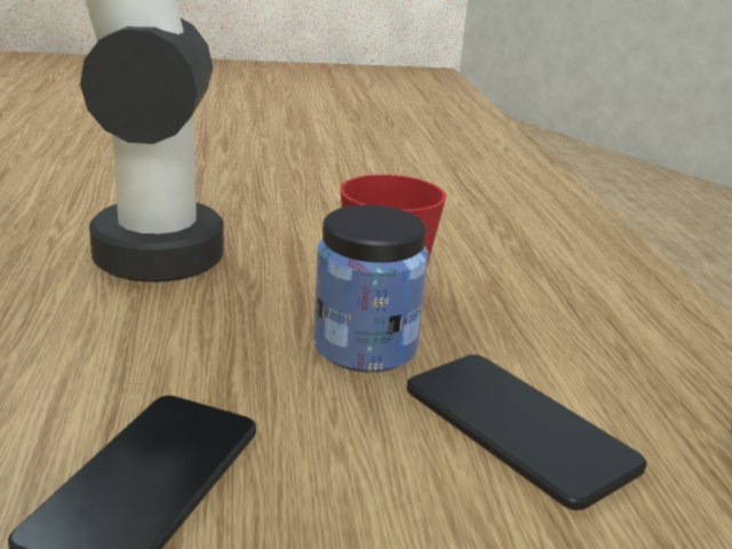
The depth of the spot at pixel (436, 454) is 48.9 centimeters.
The phone @ (528, 430) is at a depth of 50.4 centimeters.
Along the camera's viewing axis, the jar @ (370, 287) is 53.1 centimeters out.
Seen from the camera, the spot at pixel (203, 157) lies further off than the spot at pixel (52, 448) by about 50.6 centimeters.
Measured from the camera, the spot at pixel (192, 487) is 43.4 centimeters away.
Seen from the camera, of the spot at pixel (480, 365) and the spot at pixel (542, 467) the further one is the spot at pixel (480, 365).
The picture puts the spot at pixel (209, 447) at a depth of 46.6 centimeters.
